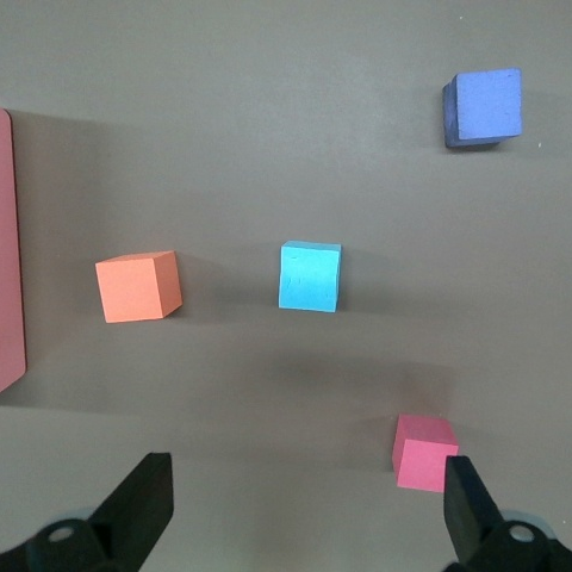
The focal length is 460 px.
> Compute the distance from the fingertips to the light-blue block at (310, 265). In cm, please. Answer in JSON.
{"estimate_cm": 30.0}
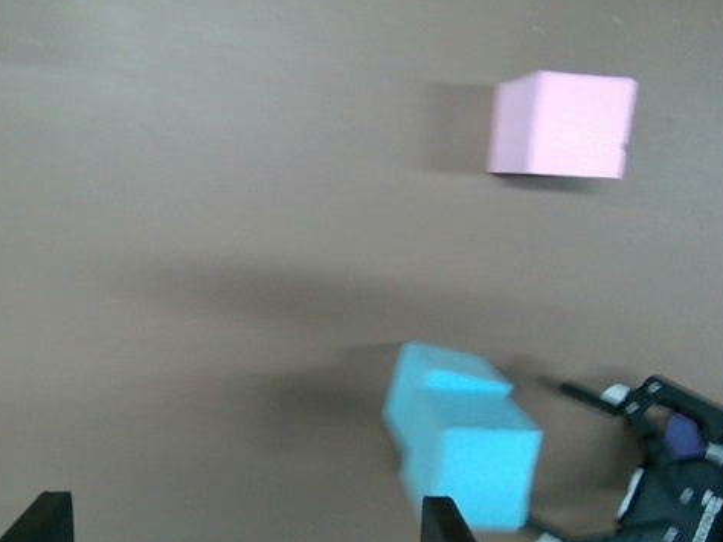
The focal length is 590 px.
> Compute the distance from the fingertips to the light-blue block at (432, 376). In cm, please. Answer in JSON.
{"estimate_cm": 24.8}
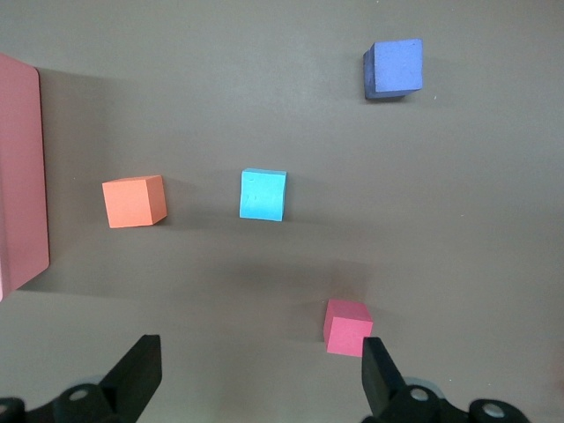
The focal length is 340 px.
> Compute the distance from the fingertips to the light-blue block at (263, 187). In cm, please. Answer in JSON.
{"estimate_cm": 30.0}
